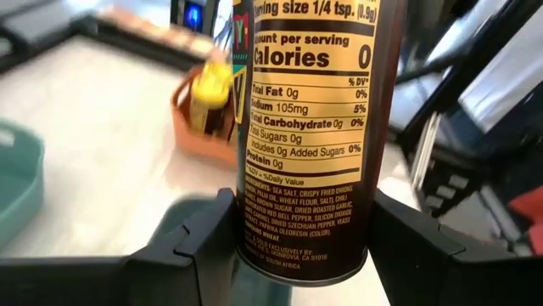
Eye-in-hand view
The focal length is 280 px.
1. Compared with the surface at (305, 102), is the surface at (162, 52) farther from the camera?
Yes.
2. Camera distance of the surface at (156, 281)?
Around 4.5 cm.
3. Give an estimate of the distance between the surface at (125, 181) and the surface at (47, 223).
Around 8.9 cm.
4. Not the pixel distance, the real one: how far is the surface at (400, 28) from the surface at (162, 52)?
Around 60.1 cm.
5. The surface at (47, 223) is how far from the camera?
Around 29.0 cm.
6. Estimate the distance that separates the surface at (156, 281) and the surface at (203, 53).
Around 66.1 cm.
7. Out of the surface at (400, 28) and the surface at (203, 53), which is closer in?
The surface at (400, 28).
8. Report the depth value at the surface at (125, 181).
Around 35.4 cm.
